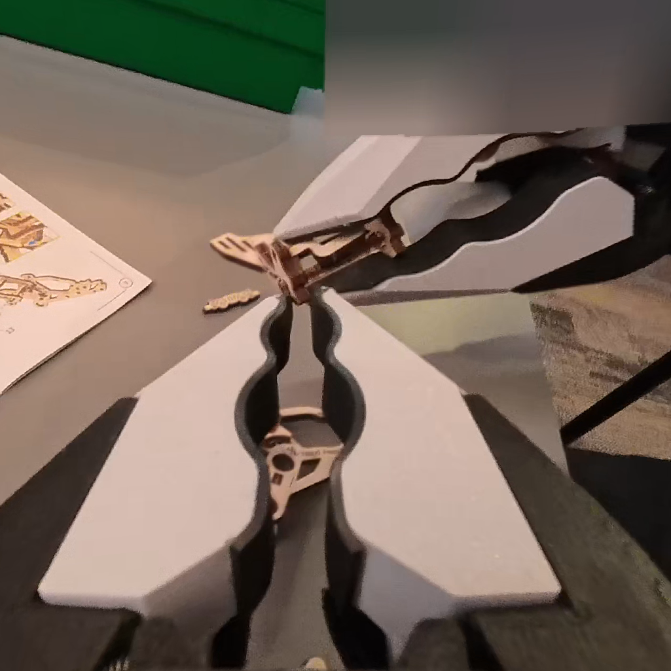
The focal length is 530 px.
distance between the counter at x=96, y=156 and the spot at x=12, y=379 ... 15.8 cm.
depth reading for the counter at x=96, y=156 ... 30.5 cm.
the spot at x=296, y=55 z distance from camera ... 36.5 cm.
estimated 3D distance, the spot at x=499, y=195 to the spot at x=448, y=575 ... 14.3 cm.
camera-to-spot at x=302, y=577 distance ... 20.1 cm.
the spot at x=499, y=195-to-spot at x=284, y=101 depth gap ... 21.5 cm.
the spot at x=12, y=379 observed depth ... 20.6 cm.
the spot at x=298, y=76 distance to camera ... 37.9 cm.
